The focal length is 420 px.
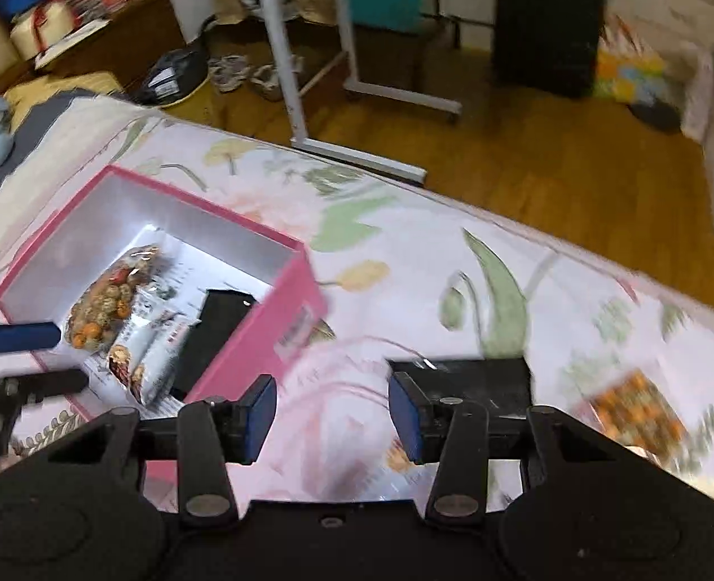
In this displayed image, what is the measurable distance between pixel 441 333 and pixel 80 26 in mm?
1289

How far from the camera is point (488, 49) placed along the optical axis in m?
1.375

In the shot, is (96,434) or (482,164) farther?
(482,164)

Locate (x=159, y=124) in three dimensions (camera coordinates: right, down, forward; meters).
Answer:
(-0.339, -0.290, 0.633)

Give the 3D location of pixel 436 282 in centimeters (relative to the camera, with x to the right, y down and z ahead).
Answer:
(7.8, -0.8, 40.5)

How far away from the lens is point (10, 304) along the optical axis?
34.0 cm

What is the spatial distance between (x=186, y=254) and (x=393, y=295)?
0.787ft

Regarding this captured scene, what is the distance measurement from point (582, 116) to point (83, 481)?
4.949 ft

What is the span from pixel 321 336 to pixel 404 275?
0.101 m

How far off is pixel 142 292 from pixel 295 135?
0.802 m

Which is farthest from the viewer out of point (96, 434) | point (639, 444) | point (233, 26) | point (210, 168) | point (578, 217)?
point (233, 26)

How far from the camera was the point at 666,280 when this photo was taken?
84.8 centimetres

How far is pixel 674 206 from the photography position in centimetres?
96.0

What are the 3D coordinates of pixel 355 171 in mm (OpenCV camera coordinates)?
(-1, -151, 522)

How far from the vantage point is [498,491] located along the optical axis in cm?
29.2

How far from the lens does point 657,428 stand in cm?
26.4

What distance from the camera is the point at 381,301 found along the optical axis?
400mm

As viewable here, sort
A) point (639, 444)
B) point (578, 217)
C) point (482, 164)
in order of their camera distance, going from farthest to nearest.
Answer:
point (482, 164)
point (578, 217)
point (639, 444)

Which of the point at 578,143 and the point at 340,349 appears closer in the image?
the point at 340,349

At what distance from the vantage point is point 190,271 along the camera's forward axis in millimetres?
441

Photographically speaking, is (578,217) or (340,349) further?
(578,217)

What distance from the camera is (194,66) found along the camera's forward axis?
1.001 metres

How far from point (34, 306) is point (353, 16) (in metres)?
1.223
